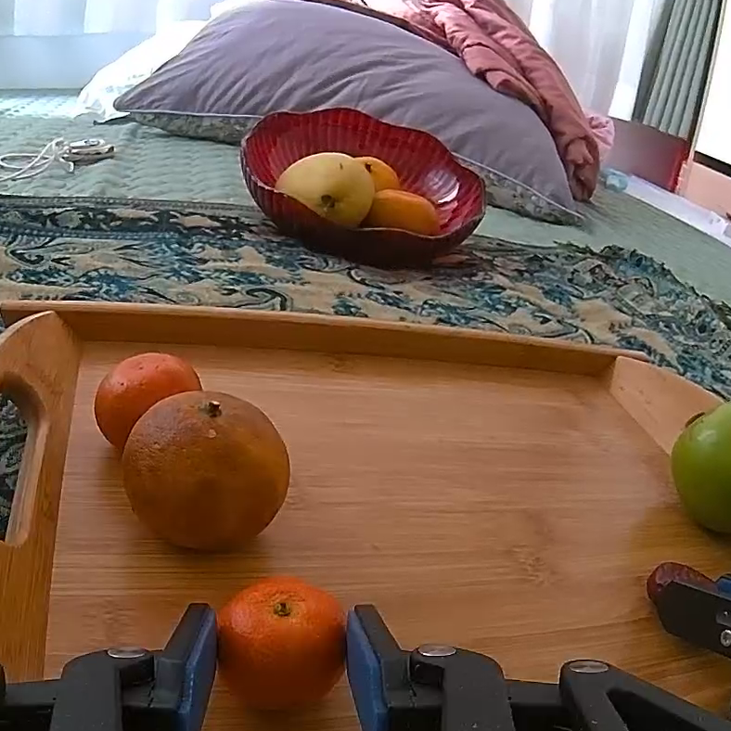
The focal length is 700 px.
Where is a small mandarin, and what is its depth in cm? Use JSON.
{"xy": [279, 639], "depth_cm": 15.8}
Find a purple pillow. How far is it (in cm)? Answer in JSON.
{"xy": [344, 73], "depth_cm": 86.4}
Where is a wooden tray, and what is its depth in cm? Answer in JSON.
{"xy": [475, 445], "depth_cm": 29.6}
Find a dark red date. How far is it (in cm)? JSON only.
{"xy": [666, 579], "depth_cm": 21.7}
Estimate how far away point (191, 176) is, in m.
0.712
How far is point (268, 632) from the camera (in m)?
0.160
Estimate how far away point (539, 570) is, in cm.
23.5
